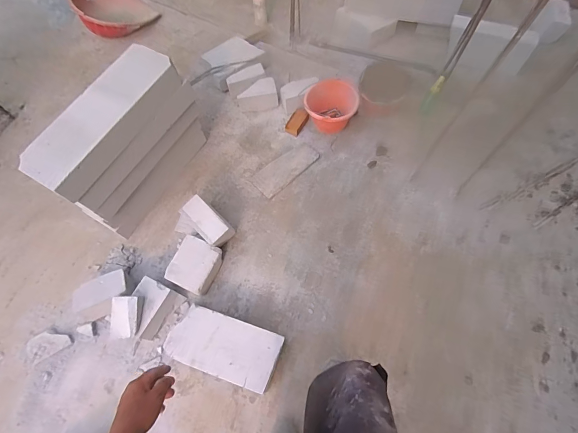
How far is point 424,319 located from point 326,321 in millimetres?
386

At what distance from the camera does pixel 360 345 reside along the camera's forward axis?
128.6 cm

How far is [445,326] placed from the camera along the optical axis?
1295mm

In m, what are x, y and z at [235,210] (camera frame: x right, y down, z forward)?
(-0.248, -0.027, 1.543)

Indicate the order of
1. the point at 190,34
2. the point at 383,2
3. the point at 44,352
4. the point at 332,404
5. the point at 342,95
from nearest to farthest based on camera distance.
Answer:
the point at 332,404 → the point at 44,352 → the point at 342,95 → the point at 383,2 → the point at 190,34

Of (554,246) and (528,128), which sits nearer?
(554,246)

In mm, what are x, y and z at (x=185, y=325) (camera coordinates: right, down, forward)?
(-387, 408, 1231)

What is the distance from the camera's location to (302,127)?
169.7 cm

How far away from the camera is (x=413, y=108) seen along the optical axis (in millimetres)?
1595

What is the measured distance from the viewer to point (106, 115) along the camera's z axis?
1.160m

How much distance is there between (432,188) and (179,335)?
49.15 inches

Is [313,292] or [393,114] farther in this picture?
[393,114]

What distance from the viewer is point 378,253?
1.419 metres

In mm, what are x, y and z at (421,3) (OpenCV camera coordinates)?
(773, -1241, 1919)

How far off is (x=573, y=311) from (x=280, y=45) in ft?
6.662

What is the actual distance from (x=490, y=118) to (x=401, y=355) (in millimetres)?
1258

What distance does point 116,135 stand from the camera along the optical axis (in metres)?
1.126

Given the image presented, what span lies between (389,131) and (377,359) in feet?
3.506

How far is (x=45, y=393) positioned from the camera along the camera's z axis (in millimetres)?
1259

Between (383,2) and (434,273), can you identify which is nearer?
(434,273)

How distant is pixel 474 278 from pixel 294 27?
174.2 centimetres

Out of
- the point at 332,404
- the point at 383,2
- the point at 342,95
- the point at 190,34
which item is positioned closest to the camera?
the point at 332,404

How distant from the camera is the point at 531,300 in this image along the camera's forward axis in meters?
1.343
